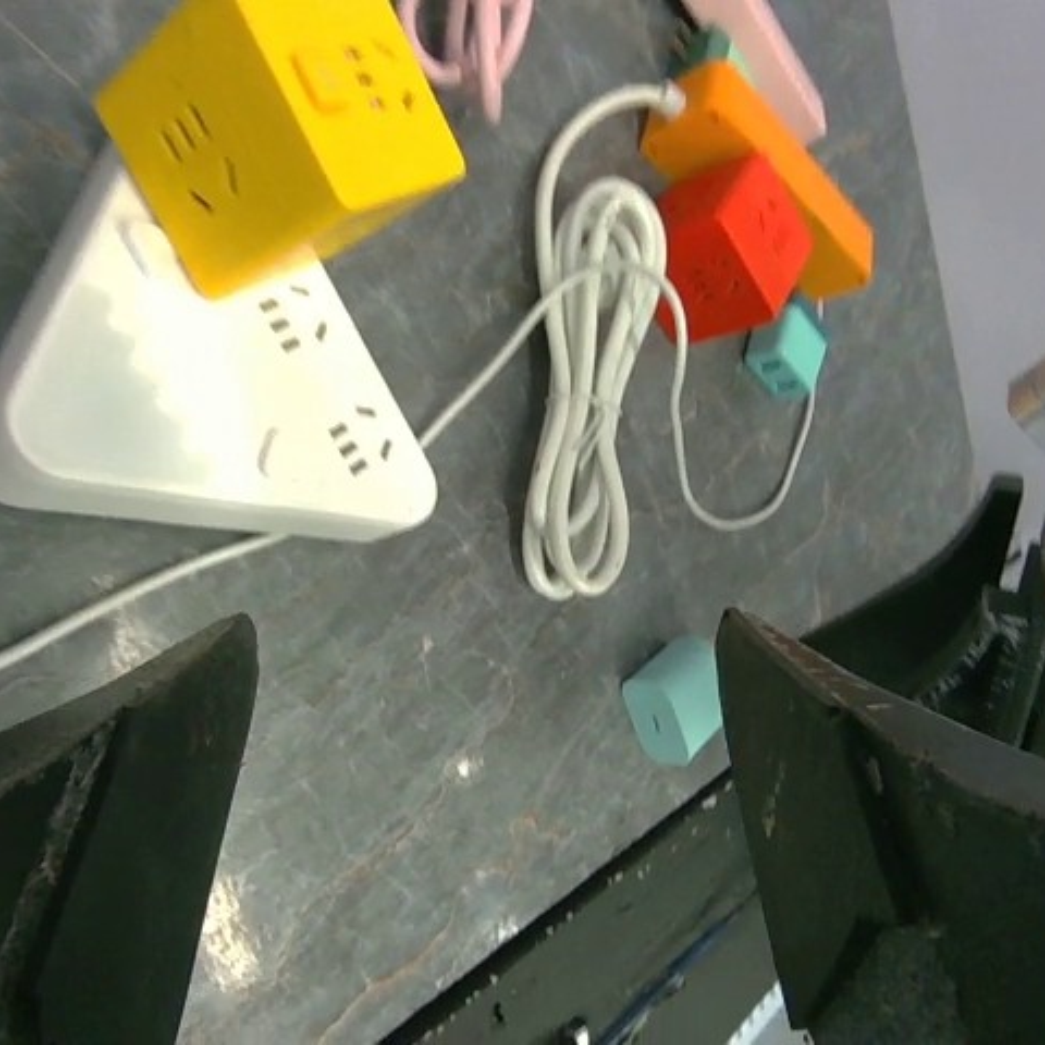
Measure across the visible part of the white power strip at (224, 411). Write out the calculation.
True span: about 12.9 cm
Edges: (22, 308), (427, 515)
Apparent span = sqrt((427 - 22)^2 + (515 - 308)^2) = 455 px
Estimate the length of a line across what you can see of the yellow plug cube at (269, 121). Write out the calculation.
True span: about 7.9 cm
Edges: (140, 186), (410, 51)
Apparent span = sqrt((410 - 140)^2 + (186 - 51)^2) = 302 px
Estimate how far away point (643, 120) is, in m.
0.434
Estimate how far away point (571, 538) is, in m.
0.351
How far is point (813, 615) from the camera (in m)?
0.506
